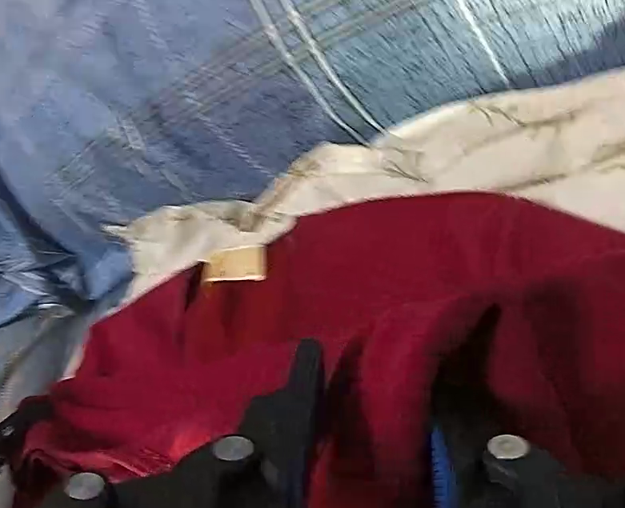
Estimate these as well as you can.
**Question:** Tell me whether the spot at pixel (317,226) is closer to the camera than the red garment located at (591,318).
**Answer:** No

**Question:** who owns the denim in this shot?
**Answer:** Can't tell from a photo.

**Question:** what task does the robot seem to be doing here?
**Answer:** It seems to be handling or picking up clothes from a pile.

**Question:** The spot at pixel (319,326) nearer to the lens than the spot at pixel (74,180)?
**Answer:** Yes

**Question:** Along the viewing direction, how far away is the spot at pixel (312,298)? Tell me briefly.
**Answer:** Somewhere near 21.0 centimeters.

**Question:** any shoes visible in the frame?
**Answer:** No, no shoes in view.

